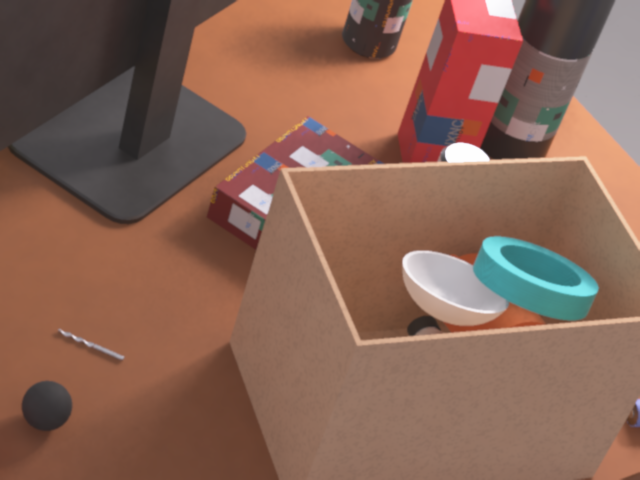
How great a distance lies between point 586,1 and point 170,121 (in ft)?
1.461

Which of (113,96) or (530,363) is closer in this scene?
(530,363)

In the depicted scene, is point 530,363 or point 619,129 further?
point 619,129

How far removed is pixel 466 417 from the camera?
132.1 cm

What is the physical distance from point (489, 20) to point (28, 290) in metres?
0.540

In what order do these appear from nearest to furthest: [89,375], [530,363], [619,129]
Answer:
[530,363]
[89,375]
[619,129]

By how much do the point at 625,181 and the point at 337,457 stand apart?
0.648 meters

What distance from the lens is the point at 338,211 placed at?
4.541 ft

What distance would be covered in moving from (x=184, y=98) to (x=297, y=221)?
1.455 feet

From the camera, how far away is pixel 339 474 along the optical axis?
1.323 metres

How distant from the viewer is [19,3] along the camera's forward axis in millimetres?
1305

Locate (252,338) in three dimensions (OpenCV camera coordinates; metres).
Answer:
(-0.061, 0.089, 1.416)

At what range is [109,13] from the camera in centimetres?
144.6

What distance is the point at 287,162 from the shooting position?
1.614 meters

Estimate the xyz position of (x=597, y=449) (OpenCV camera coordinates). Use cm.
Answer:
(25.1, 19.0, 142.8)

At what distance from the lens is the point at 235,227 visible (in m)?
1.572

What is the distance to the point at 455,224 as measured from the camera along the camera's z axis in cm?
144.8

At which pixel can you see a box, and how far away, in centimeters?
(460, 78), 162.4 centimeters
